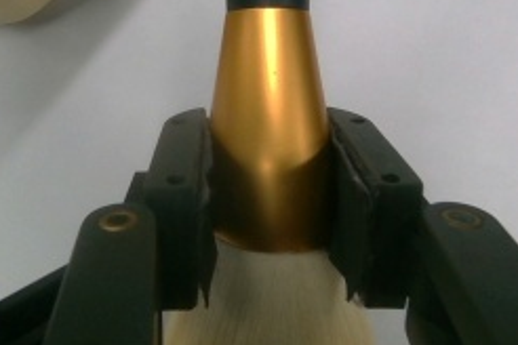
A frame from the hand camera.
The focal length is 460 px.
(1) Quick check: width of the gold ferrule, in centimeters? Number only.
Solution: 2
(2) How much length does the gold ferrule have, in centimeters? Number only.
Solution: 4
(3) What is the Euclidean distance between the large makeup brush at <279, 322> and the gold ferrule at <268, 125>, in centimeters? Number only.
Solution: 3
